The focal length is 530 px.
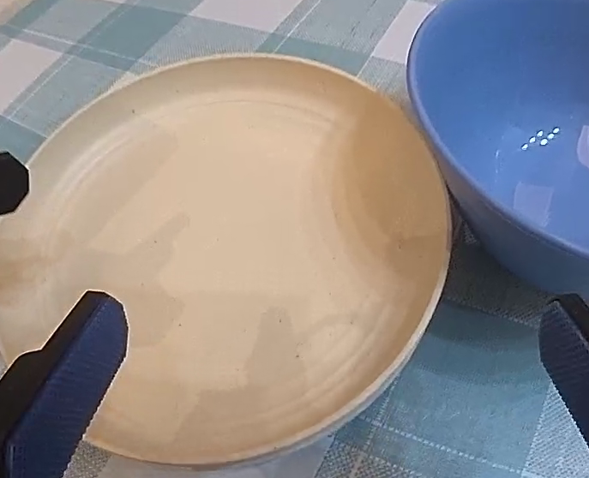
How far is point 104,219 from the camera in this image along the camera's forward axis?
25.0 cm

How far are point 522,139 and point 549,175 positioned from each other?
0.92 inches

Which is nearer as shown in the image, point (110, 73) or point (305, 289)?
point (305, 289)

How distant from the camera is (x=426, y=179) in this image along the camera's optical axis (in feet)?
0.698

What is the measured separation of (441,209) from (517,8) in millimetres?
113

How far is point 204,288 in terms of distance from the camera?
0.761ft

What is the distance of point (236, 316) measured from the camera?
22.4 centimetres

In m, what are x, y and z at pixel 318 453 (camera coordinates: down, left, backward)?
(0.085, -0.008, -0.196)

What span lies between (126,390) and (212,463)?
0.061m

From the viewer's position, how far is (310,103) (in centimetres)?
26.3

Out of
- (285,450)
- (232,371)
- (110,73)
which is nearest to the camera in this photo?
(285,450)

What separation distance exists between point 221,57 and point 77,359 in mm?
212

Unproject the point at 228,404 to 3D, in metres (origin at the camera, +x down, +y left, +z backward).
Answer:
(0.067, 0.027, -0.203)

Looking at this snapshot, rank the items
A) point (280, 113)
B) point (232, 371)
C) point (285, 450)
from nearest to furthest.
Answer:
point (285, 450) → point (232, 371) → point (280, 113)

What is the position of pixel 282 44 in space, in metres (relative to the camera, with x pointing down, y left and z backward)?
(-0.132, 0.009, -0.342)

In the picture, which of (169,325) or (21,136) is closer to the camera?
(169,325)

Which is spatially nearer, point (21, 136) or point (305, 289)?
point (305, 289)

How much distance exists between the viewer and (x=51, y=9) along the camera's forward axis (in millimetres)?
420

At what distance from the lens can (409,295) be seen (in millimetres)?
202

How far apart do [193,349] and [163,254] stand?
0.161ft

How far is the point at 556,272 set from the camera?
160mm

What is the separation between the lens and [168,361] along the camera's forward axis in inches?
8.44

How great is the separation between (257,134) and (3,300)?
0.151 meters
